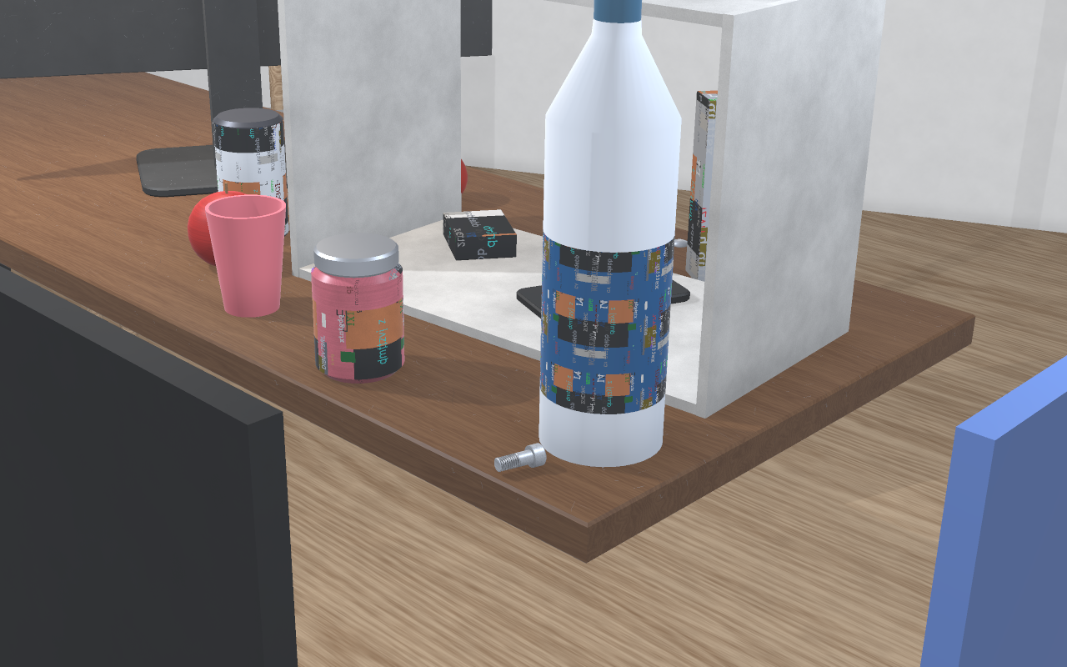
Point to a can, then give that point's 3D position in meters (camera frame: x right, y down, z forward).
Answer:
(251, 153), at (-0.267, -0.170, 1.321)

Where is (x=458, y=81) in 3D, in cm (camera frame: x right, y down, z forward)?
(-7.5, -25.0, 137.9)

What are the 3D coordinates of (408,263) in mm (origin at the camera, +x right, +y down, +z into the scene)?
(-116, -65, 1293)

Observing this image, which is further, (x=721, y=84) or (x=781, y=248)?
(x=781, y=248)

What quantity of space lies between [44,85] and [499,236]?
97.8cm

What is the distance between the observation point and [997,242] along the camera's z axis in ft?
11.30

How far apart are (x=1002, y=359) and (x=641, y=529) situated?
2039mm

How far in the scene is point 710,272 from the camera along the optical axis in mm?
981

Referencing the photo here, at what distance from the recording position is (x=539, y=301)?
1188 millimetres

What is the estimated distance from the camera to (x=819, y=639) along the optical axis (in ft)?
6.18

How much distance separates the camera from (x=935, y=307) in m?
1.24

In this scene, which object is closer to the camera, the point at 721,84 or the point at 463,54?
the point at 721,84

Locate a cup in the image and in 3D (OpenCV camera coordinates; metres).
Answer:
(248, 252), at (-0.237, -0.068, 1.159)

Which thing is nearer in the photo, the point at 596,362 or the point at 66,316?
the point at 66,316

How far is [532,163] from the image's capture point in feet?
12.89

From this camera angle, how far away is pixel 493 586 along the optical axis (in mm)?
1991

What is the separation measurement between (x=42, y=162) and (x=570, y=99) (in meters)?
0.94

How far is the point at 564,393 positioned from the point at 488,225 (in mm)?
417

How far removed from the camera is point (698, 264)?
127.2 centimetres
